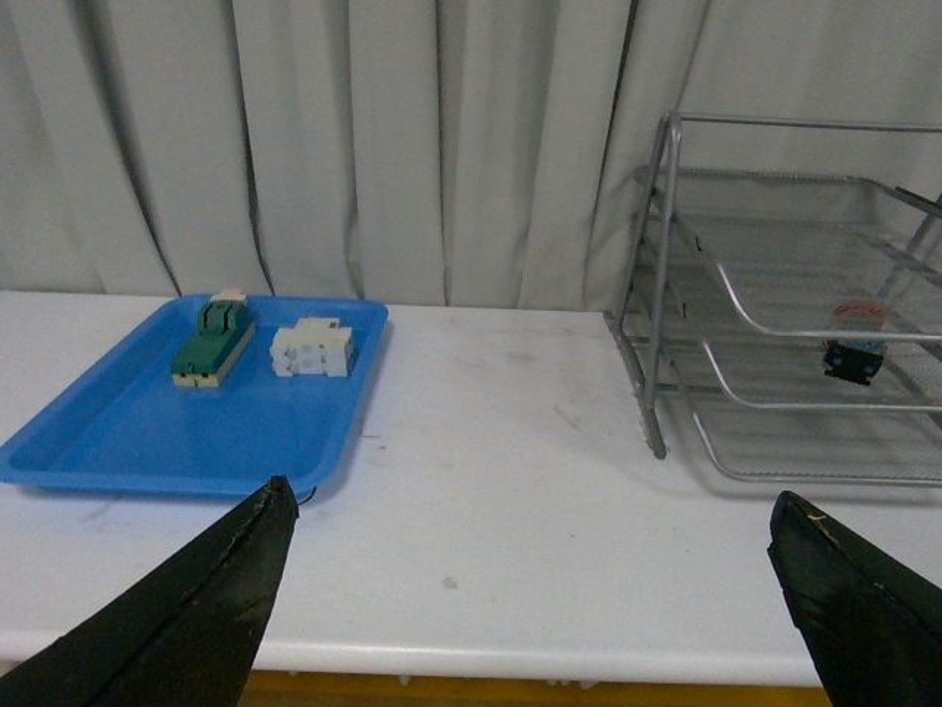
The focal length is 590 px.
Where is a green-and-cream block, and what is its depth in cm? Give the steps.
Location: (211, 343)
Edges: (193, 332), (239, 356)
Size in pixels = sqrt((239 - 193)^2 + (356 - 332)^2) = 52 px
Physical size: about 5.2 cm
Depth = focal length * physical size / size in pixels = 590 * 5.2 / 52 = 59.0 cm
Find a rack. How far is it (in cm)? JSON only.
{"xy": [655, 386], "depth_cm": 55.4}
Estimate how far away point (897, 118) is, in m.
0.610
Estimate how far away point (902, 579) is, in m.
0.076
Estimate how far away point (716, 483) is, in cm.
48.6
